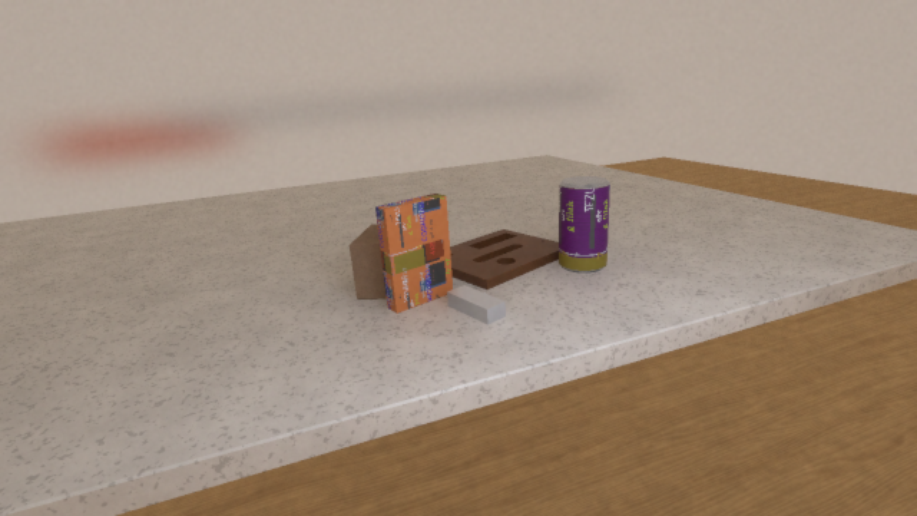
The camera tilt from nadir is 70 degrees.
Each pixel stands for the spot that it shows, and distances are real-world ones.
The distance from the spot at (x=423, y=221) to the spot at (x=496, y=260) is 16.1 cm.
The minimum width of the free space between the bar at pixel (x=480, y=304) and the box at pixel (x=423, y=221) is 2.6 cm.
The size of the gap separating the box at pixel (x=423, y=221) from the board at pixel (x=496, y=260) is 3.4 cm.
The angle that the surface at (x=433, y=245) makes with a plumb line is 0 degrees.
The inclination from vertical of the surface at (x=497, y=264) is 86 degrees.
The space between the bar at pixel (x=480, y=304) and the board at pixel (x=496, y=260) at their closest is 3.7 cm.
